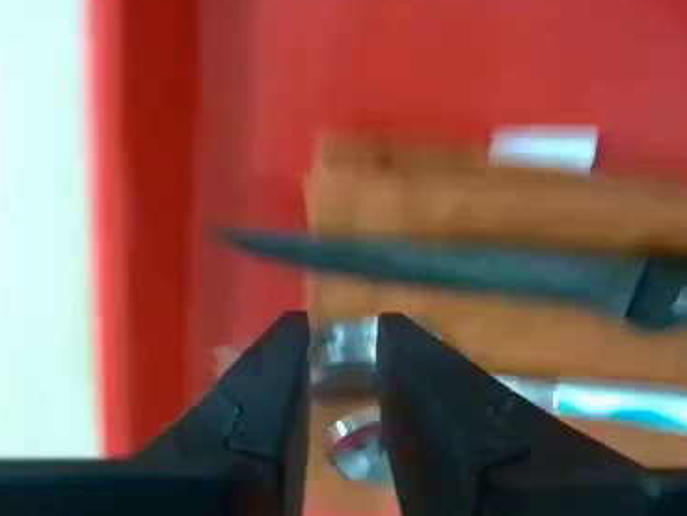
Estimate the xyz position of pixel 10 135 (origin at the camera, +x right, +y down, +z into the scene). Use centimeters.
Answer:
(-9.5, -3.5, 16.3)

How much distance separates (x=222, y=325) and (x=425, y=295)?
6.2cm

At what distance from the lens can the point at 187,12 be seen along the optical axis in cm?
14.2

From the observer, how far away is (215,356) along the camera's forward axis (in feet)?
0.609

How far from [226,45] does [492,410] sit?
0.374ft

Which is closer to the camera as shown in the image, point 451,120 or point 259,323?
point 451,120

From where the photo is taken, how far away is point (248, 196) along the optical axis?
163 mm

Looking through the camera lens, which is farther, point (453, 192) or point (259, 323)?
point (259, 323)

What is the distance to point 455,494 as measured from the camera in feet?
0.225

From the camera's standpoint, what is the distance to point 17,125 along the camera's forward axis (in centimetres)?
16.2

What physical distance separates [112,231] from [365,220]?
66 millimetres

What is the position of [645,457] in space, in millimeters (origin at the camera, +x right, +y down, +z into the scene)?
(80, 53, 168)

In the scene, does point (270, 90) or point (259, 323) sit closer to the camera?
point (270, 90)

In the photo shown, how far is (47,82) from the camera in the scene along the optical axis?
15.6cm

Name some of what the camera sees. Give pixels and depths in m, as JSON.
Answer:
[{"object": "dark-handled knife", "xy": [444, 269], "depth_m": 0.151}]

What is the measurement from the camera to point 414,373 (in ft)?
0.267

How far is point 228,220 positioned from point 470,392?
107 mm

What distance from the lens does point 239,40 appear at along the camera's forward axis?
14.7cm
